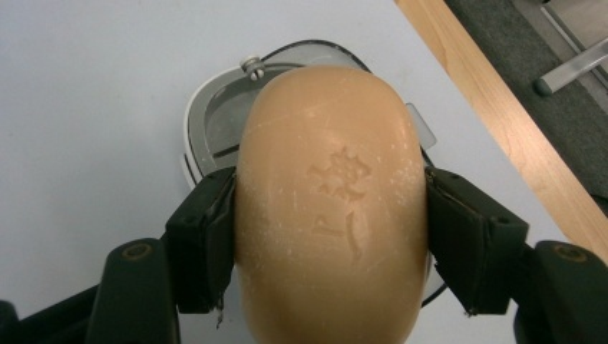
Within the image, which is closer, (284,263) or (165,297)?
(165,297)

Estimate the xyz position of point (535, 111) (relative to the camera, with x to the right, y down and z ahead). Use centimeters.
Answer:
(77.6, -20.3, 103.4)

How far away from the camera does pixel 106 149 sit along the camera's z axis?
164 mm

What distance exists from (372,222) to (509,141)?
21.4 cm

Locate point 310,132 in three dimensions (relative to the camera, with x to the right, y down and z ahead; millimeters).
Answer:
(2, -10, 81)

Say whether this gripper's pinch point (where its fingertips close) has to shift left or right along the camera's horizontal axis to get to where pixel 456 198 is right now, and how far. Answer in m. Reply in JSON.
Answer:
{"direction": "right", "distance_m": 0.031}

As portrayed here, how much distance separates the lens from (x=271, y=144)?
8.2cm

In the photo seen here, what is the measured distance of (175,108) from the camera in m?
0.176

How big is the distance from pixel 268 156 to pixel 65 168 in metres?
0.136

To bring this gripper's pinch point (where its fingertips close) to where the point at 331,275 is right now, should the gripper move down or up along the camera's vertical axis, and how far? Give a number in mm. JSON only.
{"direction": "down", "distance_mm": 18}

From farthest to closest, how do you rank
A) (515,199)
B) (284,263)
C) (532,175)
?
(532,175) → (515,199) → (284,263)

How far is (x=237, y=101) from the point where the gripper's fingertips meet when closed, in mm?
63

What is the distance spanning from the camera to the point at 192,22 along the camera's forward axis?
0.191 m

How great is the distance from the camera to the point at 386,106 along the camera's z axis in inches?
3.47

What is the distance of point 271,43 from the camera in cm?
19.7

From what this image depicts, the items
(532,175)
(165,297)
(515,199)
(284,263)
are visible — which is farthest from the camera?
(532,175)

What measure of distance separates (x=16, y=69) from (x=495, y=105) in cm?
31.2

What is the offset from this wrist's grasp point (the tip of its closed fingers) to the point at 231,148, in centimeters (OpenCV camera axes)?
(-3.9, -1.6, 1.9)

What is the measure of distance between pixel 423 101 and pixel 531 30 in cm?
126.1

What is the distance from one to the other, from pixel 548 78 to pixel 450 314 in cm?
119.0

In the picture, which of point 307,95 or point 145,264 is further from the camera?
point 307,95

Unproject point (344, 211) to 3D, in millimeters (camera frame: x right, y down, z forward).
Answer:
(10, 10, 76)

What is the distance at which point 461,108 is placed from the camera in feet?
0.691

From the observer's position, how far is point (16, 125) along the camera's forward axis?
6.24 inches

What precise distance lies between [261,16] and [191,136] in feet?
0.395

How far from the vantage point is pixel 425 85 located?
8.28 inches

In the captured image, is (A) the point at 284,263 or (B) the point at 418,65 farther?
(B) the point at 418,65
